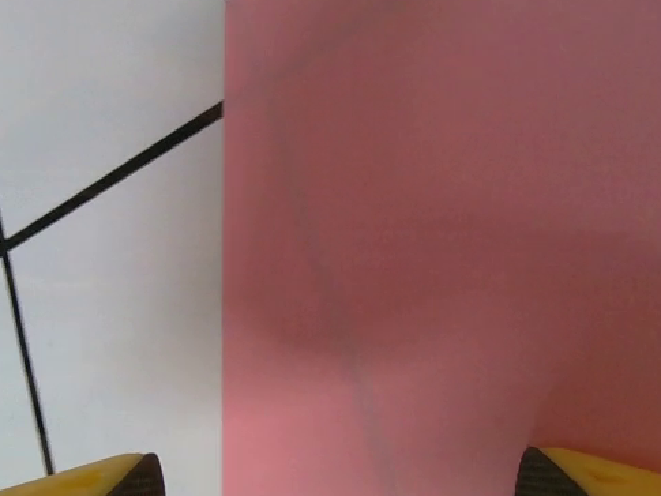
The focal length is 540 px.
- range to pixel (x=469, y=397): 9.7 cm
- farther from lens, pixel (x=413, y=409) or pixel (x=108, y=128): Pixel (x=108, y=128)
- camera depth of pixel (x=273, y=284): 11.8 cm
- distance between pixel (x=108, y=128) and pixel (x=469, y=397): 11.4 cm
